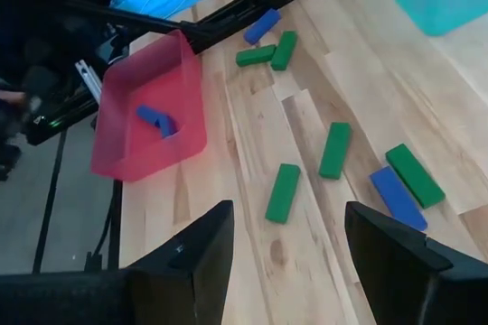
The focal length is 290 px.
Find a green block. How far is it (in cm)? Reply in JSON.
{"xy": [428, 193], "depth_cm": 30.4}
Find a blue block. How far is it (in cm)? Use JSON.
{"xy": [396, 197], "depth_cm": 31.5}
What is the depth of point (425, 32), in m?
0.406
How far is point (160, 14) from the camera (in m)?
0.725
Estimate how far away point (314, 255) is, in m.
0.335
